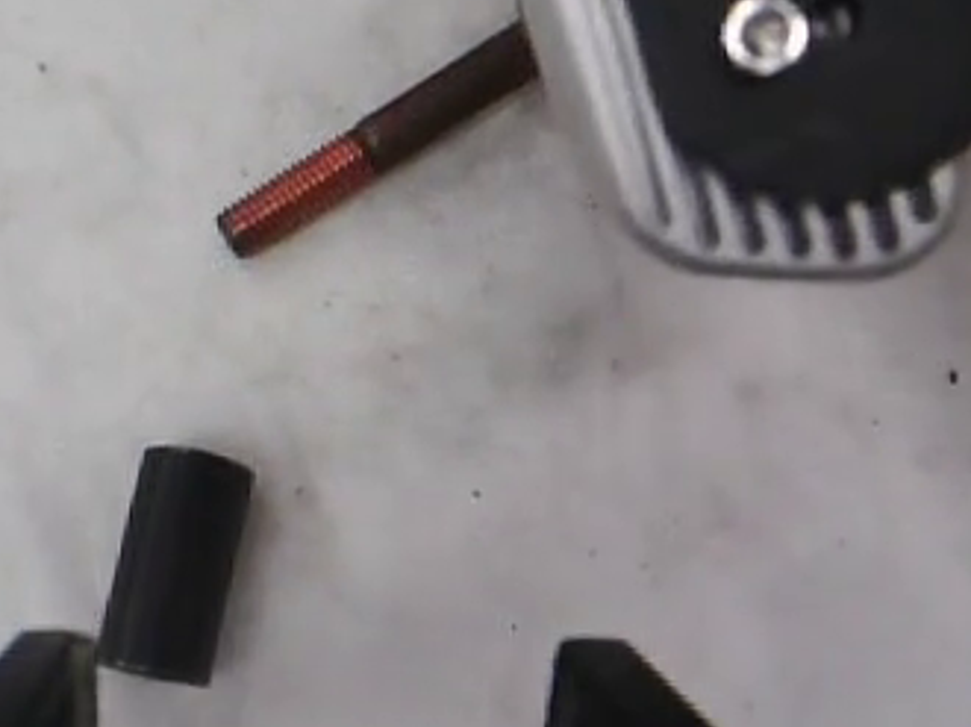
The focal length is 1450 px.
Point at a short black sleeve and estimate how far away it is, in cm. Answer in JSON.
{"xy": [175, 560], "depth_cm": 21.3}
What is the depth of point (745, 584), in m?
0.229
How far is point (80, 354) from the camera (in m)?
0.236
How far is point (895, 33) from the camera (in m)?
0.092
